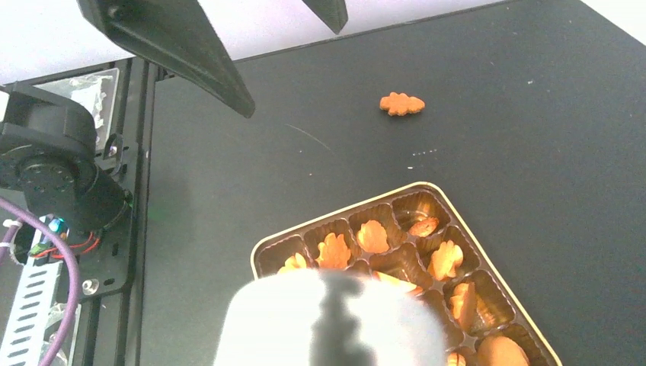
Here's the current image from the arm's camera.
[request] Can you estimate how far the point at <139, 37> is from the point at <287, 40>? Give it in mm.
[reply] 487 mm
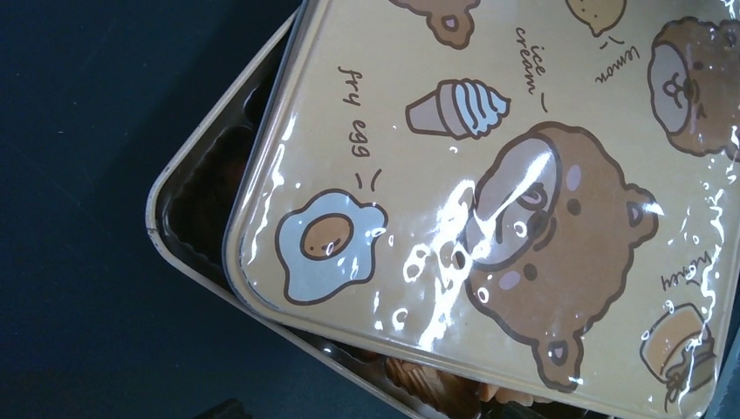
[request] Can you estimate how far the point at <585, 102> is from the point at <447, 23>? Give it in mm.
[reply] 58 mm
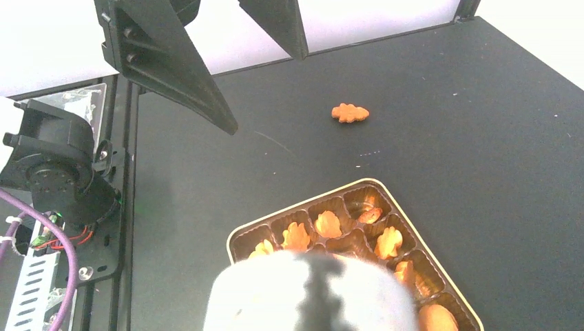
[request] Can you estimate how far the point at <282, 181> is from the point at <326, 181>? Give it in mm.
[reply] 60 mm
